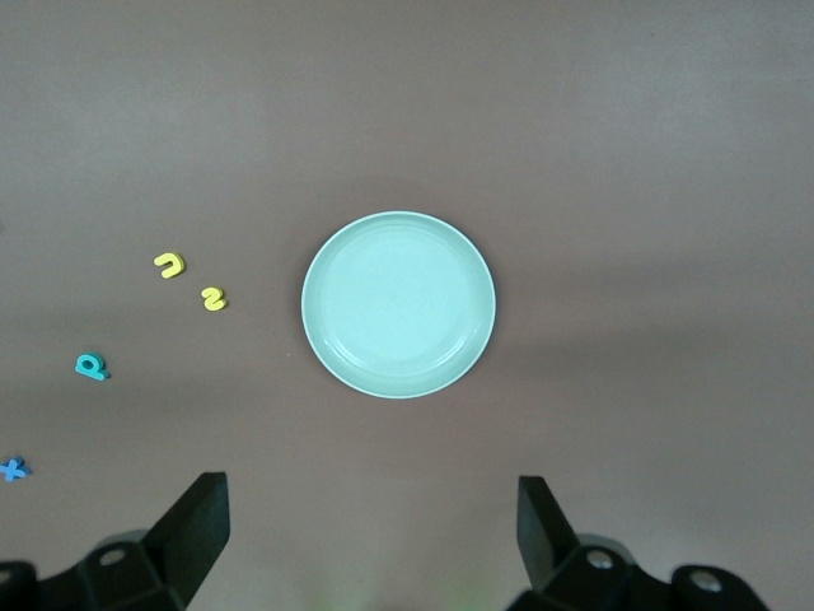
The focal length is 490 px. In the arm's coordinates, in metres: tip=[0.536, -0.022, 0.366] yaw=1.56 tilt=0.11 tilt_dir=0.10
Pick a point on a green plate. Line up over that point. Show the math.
Green plate: at (398, 306)
Going straight down, the gripper lands at: (391, 285)
Error right in the picture ≈ 0.007 m
Error up in the picture ≈ -0.023 m
Picture right, in the arm's axes = (cos(yaw), sin(yaw)) = (cos(1.56), sin(1.56)) = (0.011, 1.000)
Picture up, in the arm's axes = (-sin(yaw), cos(yaw)) = (-1.000, 0.011)
Move = error right × picture right + error up × picture up = 0.007 × (0.011, 1.000) + (-0.023) × (-1.000, 0.011) = (0.023, 0.007) m
Target = tip + move = (0.536, -0.022) + (0.023, 0.007) = (0.559, -0.015) m
Distance to move = √(0.023² + 0.007²) = 0.024 m
Lined up to begin with (within 0.02 m)? 0.024 ≥ 0.02, so no
